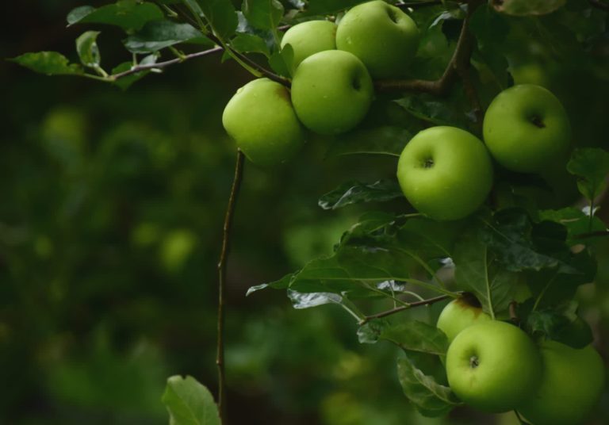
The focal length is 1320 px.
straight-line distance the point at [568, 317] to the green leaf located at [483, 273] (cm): 7.3
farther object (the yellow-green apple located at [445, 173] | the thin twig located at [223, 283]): thin twig
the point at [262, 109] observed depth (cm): 98.4
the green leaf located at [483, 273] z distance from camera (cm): 96.9
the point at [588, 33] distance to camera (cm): 113.7
